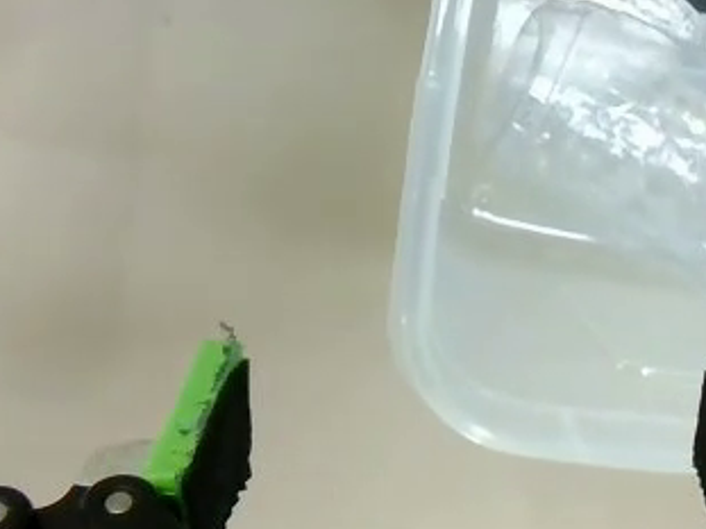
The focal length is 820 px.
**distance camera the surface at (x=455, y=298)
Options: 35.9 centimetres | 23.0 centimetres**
35.9 centimetres

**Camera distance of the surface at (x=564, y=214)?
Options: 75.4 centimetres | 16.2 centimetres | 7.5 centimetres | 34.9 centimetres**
34.9 centimetres

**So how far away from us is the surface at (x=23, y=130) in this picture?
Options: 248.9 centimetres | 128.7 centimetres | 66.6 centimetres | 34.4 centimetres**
34.4 centimetres

